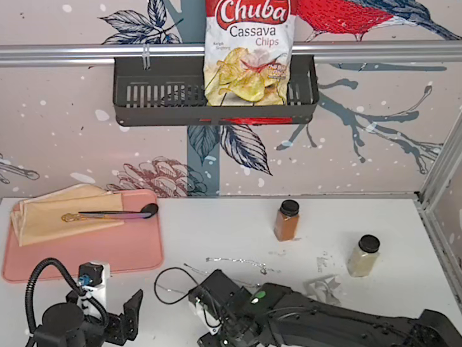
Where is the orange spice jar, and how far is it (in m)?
(287, 224), 1.104 m
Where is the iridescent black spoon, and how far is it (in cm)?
(151, 210), 118.1 cm
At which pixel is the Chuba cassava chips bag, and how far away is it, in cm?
(250, 16), 84.5 cm
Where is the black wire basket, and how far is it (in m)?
(150, 91), 0.955 m
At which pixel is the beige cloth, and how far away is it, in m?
(37, 220), 1.185 m
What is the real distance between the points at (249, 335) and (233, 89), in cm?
48.2
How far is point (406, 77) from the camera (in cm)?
101.1
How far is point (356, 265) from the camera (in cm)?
103.9
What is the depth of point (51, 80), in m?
1.020
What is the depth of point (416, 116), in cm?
108.8
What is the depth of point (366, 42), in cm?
95.2
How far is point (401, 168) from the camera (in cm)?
120.6
